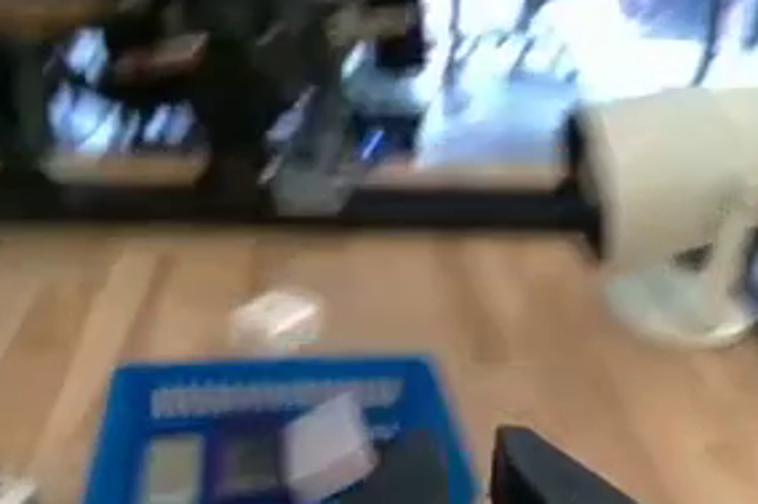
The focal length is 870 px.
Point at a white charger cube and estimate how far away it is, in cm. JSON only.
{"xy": [332, 452], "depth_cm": 38.8}
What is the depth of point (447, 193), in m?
0.744
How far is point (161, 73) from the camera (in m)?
0.487
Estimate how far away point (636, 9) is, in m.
3.739
